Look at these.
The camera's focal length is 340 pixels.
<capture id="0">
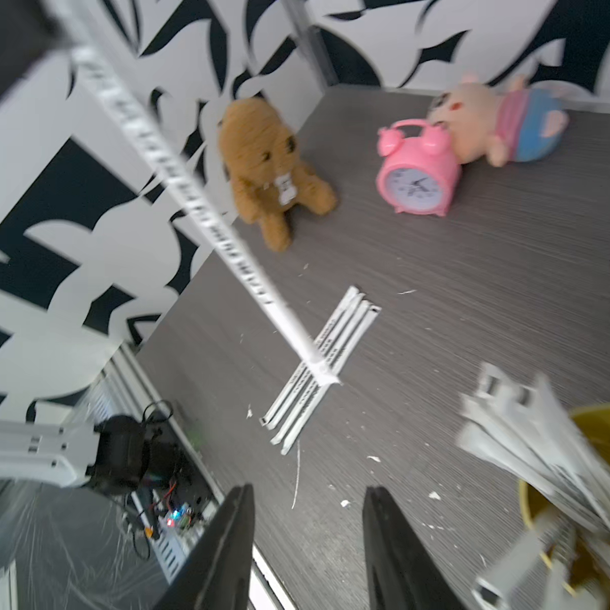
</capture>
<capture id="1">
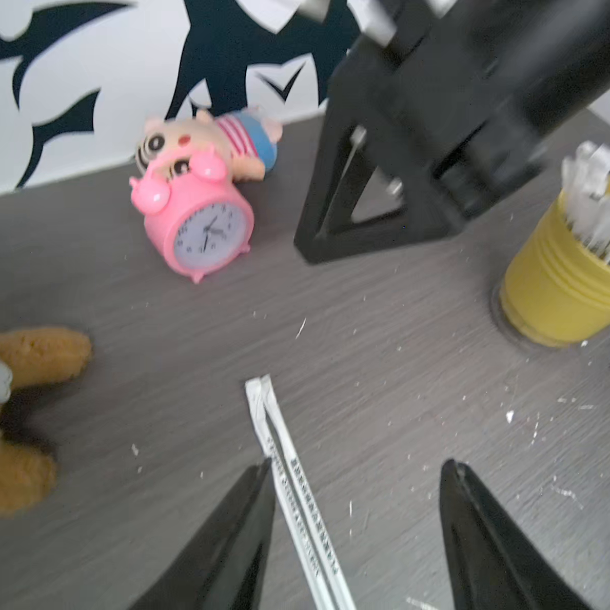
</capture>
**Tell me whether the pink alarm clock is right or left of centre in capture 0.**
right

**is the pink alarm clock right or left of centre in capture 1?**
left

